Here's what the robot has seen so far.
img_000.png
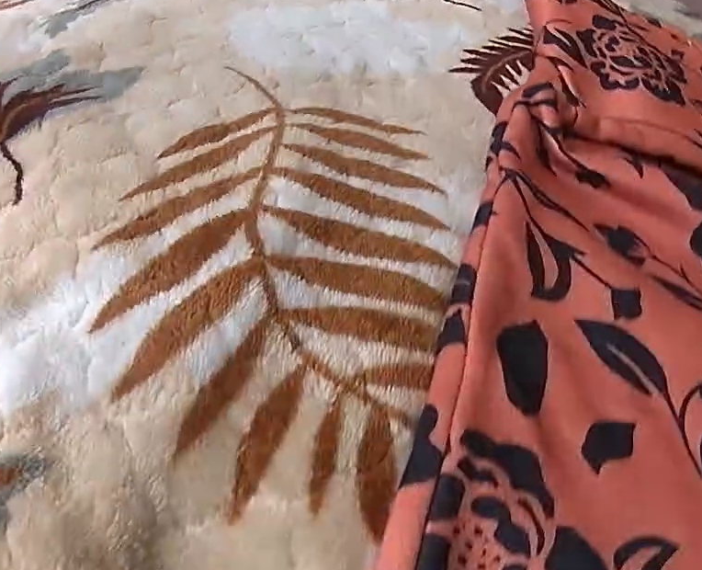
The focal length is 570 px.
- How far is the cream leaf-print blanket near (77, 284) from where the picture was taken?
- 14.0 cm
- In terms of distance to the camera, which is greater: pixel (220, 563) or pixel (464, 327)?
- pixel (464, 327)
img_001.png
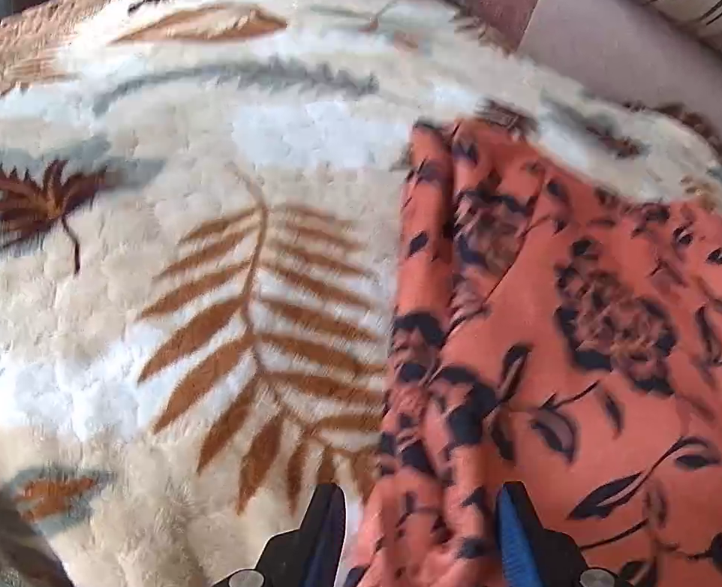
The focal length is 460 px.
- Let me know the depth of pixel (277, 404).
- 16.2 cm
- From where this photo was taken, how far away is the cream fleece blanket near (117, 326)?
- 16.6 cm
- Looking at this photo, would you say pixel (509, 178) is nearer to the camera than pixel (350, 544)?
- no
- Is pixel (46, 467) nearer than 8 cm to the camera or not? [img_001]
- no
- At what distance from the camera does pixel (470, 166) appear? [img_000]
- 20.4 cm
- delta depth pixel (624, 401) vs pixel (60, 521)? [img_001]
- 4.3 cm
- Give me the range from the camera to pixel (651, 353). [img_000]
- 15.2 cm
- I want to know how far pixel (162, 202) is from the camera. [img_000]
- 16.2 cm
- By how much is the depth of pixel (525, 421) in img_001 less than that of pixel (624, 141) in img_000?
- 8.0 cm
